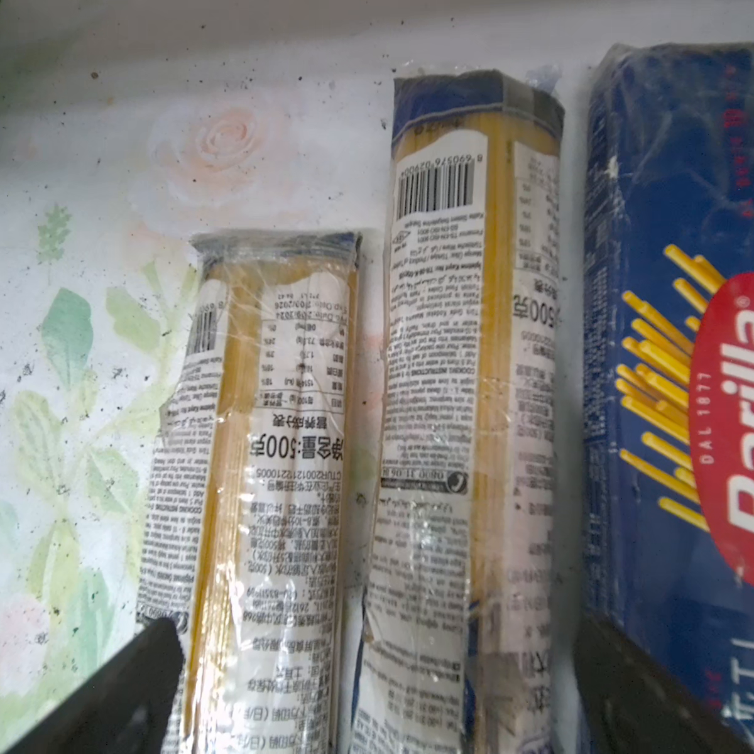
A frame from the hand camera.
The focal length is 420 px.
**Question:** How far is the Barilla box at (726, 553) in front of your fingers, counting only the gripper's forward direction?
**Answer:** 2.2 centimeters

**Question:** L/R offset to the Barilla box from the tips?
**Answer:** Right by 9.6 centimeters

